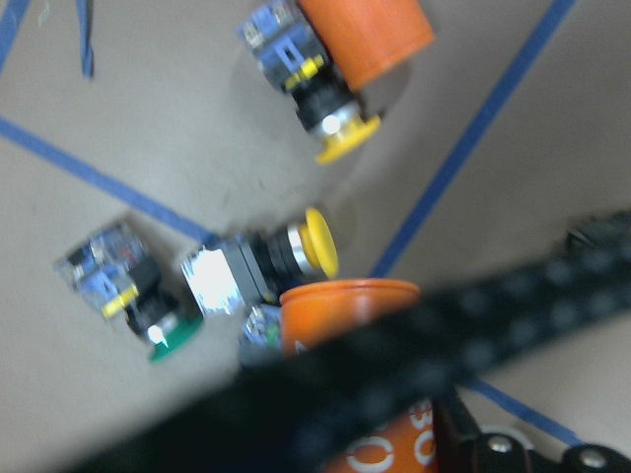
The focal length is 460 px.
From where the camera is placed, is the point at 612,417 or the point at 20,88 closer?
the point at 20,88

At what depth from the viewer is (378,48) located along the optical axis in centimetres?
20.3

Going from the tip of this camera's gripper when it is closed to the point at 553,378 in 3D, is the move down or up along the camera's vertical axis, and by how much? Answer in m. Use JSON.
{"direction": "down", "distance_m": 0.032}

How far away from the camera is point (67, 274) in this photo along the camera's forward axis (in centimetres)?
23.8

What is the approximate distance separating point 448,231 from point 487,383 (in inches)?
4.16

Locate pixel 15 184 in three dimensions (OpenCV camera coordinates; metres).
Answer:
(-0.172, -0.031, 0.259)

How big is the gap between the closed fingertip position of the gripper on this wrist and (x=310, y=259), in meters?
0.095

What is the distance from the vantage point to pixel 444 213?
0.862 feet

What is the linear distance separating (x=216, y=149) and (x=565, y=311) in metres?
0.192

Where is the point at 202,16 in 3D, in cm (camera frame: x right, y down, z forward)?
(-6.0, -11.5, 23.6)

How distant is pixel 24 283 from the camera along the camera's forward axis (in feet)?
0.903

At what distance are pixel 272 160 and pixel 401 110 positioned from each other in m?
0.076

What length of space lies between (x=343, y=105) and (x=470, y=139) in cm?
7.9

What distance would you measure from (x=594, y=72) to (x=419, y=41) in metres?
0.109

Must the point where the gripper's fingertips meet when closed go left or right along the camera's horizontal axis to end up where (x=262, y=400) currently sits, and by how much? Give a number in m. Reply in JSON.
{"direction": "left", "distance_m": 0.025}

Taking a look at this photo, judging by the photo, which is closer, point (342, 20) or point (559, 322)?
point (559, 322)

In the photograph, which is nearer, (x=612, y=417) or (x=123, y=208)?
(x=123, y=208)

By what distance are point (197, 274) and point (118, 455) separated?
0.152 m

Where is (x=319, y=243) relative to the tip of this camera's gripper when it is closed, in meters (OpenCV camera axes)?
(-0.012, -0.055, 0.078)

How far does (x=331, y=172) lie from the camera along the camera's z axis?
259 mm

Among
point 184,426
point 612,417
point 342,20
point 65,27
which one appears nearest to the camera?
point 184,426

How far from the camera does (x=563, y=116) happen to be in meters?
0.248

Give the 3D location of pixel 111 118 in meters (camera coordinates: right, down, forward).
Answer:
(-0.113, -0.065, 0.249)

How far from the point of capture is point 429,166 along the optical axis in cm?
25.6

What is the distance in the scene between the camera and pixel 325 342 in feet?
0.422

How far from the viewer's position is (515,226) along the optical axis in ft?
0.866

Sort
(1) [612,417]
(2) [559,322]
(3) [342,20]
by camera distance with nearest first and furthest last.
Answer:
1. (2) [559,322]
2. (3) [342,20]
3. (1) [612,417]
